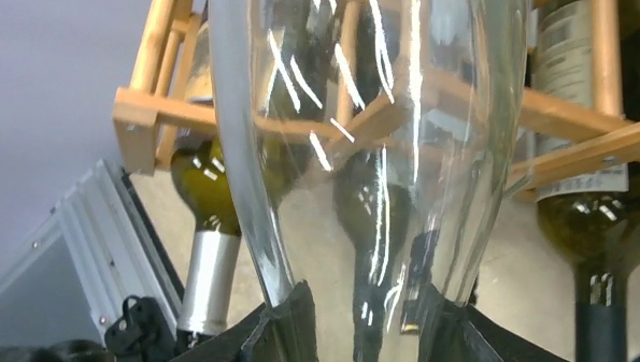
The surface at (486, 44) is at a depth of 11.3 centimetres.
The distance between the lens and the surface at (189, 295) is 29.2 centimetres.
Measured from the camera, the surface at (208, 190) is 29.8 centimetres away.
The segment joining the surface at (486, 44) and the surface at (70, 208) has a length of 61.9 centimetres.
The range from the camera to the surface at (601, 350) is 23.9 centimetres.
For the surface at (613, 289) versus the surface at (70, 208), closer to the camera is the surface at (613, 289).
